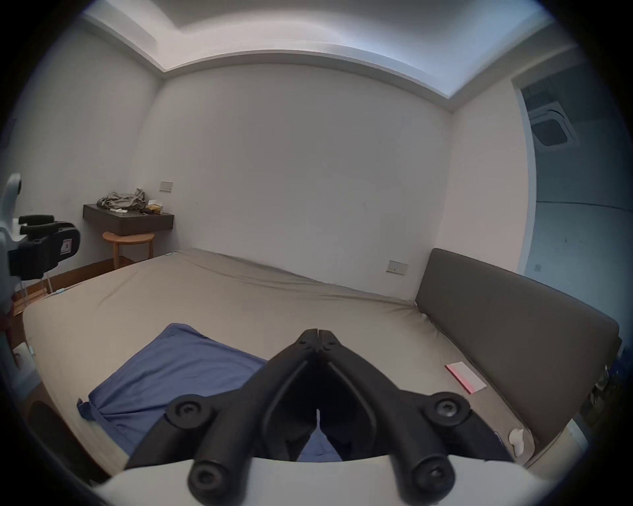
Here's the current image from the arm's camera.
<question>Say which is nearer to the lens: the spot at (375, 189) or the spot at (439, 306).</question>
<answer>The spot at (439, 306)</answer>
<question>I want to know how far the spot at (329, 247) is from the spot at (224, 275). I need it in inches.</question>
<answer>30.8 inches</answer>
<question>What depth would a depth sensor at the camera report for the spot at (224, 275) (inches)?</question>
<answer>43.1 inches</answer>
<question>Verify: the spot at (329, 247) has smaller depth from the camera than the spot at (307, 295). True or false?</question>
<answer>False</answer>
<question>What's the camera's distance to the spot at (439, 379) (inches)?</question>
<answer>21.5 inches</answer>
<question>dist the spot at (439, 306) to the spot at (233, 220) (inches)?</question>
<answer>65.8 inches</answer>
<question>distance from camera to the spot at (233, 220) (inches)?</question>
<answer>55.1 inches</answer>
